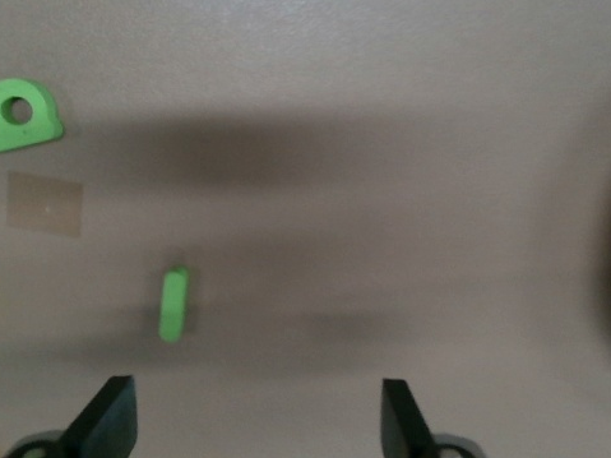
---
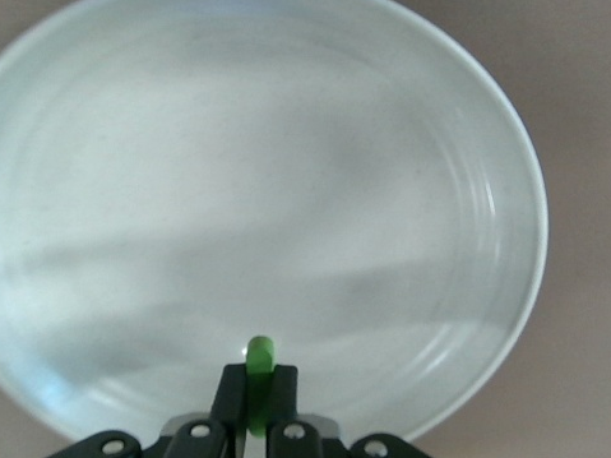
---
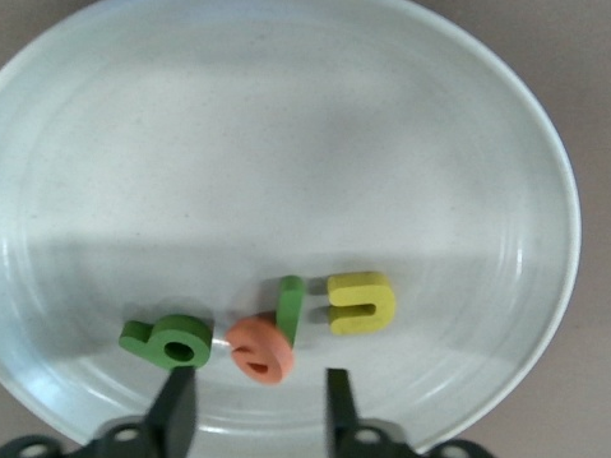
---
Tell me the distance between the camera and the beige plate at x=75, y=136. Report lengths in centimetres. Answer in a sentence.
In this image, the depth of the beige plate at x=75, y=136 is roughly 14.6 centimetres.
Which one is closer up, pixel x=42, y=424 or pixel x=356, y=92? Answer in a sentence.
From the camera's viewpoint, the closer of pixel x=42, y=424 and pixel x=356, y=92 is pixel x=356, y=92.
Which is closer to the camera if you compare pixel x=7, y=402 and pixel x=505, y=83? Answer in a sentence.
Between pixel x=7, y=402 and pixel x=505, y=83, the one more in the foreground is pixel x=505, y=83.
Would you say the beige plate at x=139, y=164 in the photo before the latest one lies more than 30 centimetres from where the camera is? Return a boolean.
False
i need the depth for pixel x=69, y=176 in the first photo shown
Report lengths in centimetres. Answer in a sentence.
Seen from the camera, pixel x=69, y=176 in the first photo shown lies at a depth of 19.5 centimetres.
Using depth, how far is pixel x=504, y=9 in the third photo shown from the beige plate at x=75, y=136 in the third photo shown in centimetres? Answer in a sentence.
The 3D distance between pixel x=504, y=9 in the third photo shown and the beige plate at x=75, y=136 in the third photo shown comes to 13.1 centimetres.
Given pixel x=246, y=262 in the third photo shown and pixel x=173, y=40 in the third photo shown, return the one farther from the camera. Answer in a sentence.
Between pixel x=246, y=262 in the third photo shown and pixel x=173, y=40 in the third photo shown, the one lying at greater depth is pixel x=246, y=262 in the third photo shown.
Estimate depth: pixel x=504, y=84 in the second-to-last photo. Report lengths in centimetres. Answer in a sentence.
Along the camera's viewing axis, pixel x=504, y=84 in the second-to-last photo is 16.0 centimetres out.
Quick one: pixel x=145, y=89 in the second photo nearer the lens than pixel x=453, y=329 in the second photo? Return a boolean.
True
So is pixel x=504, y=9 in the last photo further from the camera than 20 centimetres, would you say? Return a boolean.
False
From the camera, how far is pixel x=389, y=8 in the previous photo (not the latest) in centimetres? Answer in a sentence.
The distance from the camera to pixel x=389, y=8 in the previous photo (not the latest) is 12.3 centimetres.
